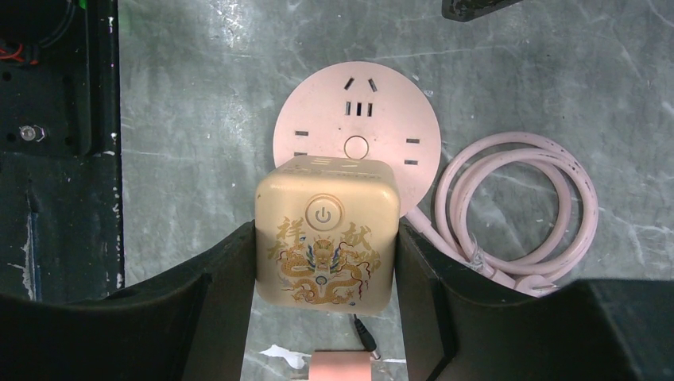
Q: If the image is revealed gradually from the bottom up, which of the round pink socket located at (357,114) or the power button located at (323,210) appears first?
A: The power button
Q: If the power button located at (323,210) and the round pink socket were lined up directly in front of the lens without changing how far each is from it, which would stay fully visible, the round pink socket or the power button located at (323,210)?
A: The power button
